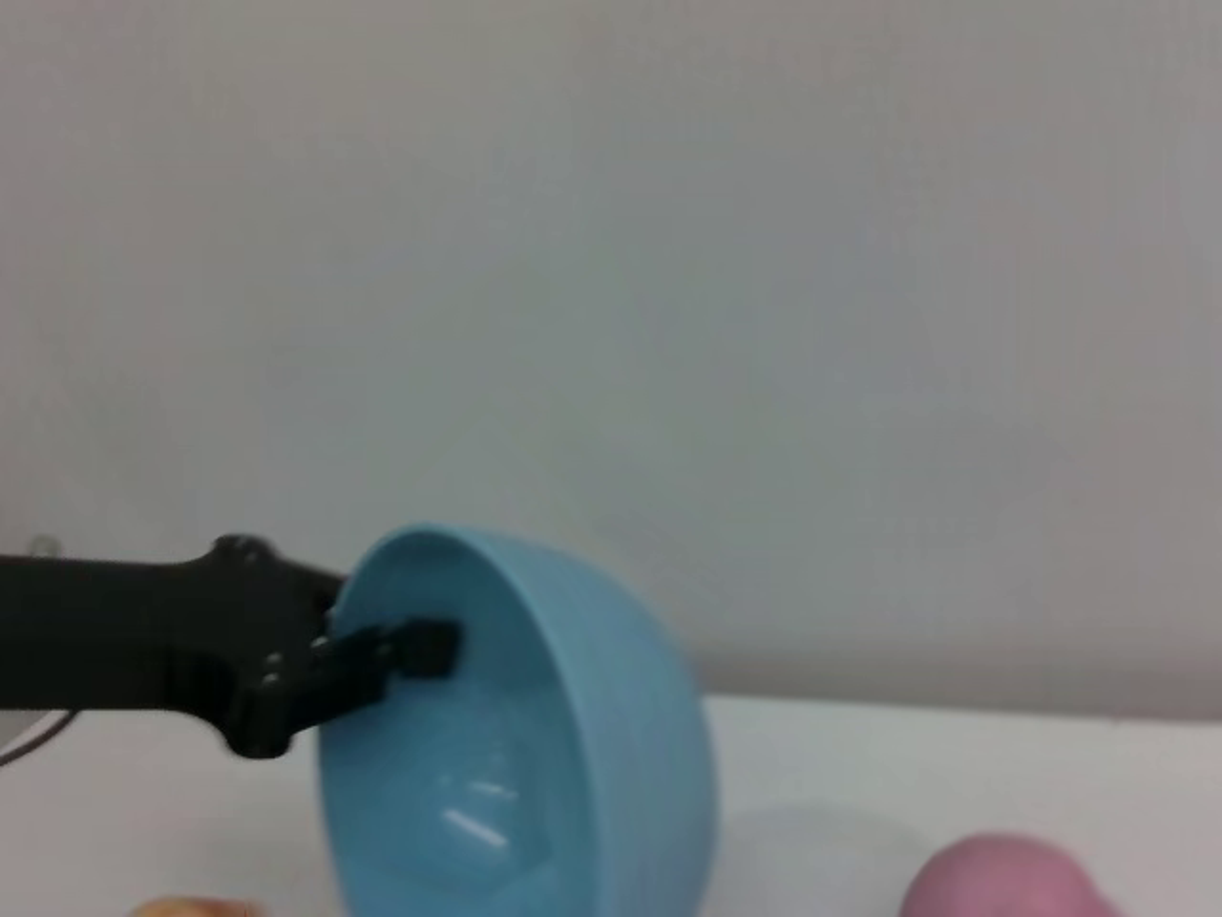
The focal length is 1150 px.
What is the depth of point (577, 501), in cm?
57.6
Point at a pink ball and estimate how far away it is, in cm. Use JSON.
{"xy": [995, 874], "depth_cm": 32.5}
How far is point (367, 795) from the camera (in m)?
0.38
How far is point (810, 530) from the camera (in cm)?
52.2
